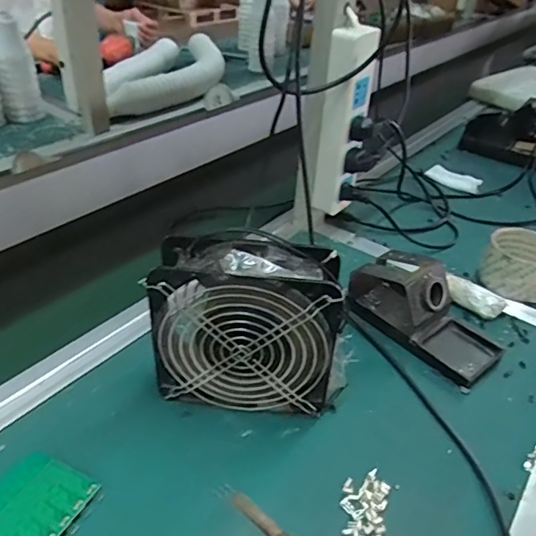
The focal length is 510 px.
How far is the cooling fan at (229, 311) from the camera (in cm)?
43.1
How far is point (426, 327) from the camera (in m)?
0.503
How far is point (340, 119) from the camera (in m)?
0.596
